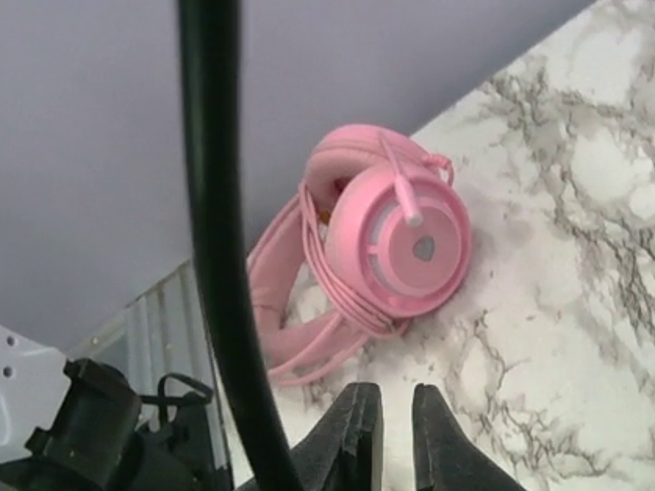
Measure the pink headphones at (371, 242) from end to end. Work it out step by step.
True size ≈ 19.5 cm
Opposite edges: (284, 384), (427, 152)
Apparent size = √((427 − 284)² + (384 − 152)²) = 273 px
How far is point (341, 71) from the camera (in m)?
0.64
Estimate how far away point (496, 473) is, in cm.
9.4
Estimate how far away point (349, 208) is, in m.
0.44
